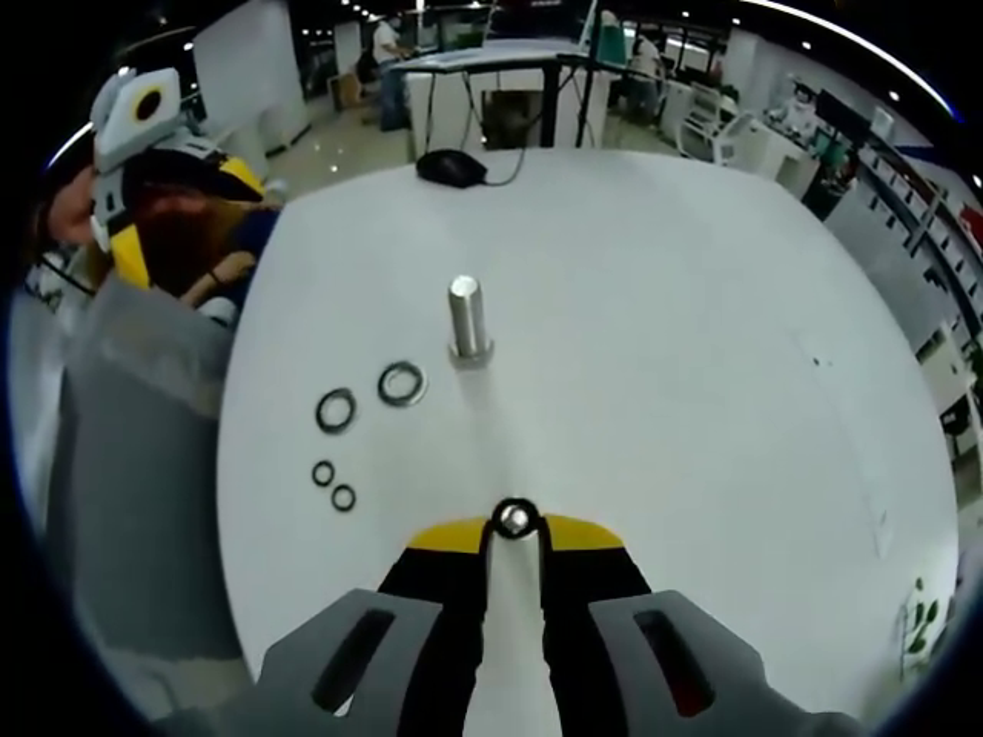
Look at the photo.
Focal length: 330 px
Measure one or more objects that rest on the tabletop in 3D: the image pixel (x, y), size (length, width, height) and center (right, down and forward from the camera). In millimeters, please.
- silver metal bolt: [470, 344]; [25, 17, 68]; [-14, -27, 211] mm

